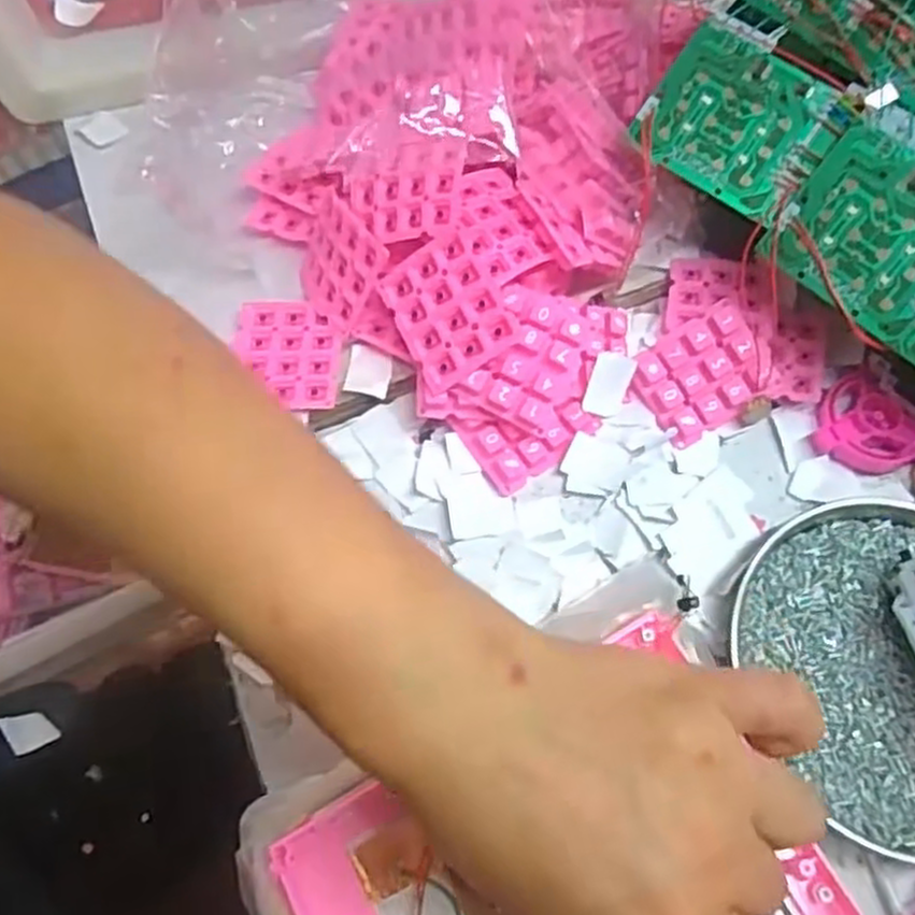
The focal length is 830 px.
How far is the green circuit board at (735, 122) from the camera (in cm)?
37.5
